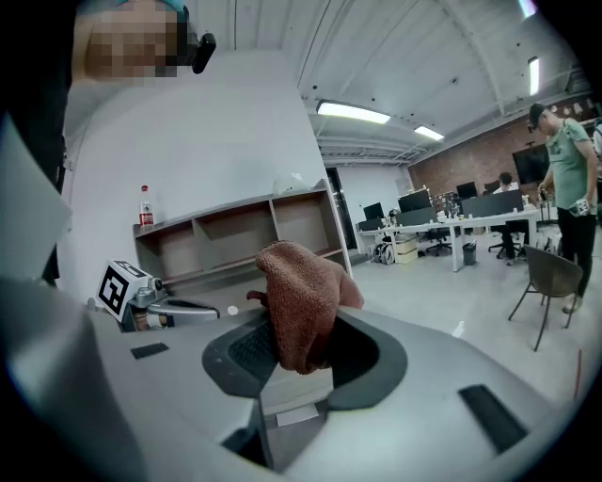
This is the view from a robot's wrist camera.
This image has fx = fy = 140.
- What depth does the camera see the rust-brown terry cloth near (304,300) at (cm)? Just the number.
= 8.1
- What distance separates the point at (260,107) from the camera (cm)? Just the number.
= 68.2
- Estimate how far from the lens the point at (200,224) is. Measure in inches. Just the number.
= 20.2
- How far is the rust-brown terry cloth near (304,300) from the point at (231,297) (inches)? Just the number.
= 26.6
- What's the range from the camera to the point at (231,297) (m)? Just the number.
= 0.608
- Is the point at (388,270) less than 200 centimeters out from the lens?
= No
